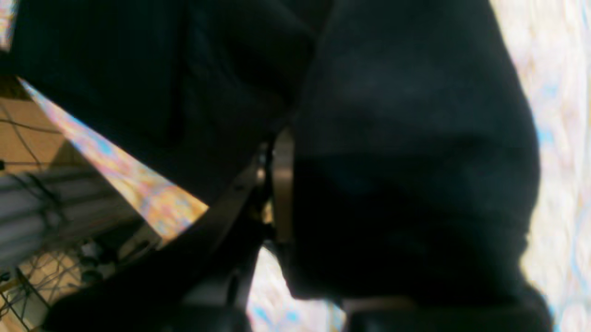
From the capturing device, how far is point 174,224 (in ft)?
0.77

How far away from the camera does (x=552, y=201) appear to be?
18.2 cm

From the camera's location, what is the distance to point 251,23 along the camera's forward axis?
0.18 meters

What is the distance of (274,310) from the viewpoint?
22.7cm

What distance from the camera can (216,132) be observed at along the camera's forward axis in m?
0.20

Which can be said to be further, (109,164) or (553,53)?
(109,164)

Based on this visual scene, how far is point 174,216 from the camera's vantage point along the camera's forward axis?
233 mm

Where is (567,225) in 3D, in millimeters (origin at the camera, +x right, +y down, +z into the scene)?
(199, 44, 182)

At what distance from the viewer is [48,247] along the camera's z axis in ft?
0.81

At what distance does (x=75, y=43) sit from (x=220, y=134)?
0.470 ft

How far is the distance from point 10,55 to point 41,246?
0.18 meters

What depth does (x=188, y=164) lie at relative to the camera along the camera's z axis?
206mm

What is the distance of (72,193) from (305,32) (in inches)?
11.07

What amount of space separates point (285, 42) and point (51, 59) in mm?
200

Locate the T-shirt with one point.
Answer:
(407, 139)

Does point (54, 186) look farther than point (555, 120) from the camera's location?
Yes

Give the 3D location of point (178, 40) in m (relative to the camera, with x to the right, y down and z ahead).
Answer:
(-0.089, -0.095, 0.190)
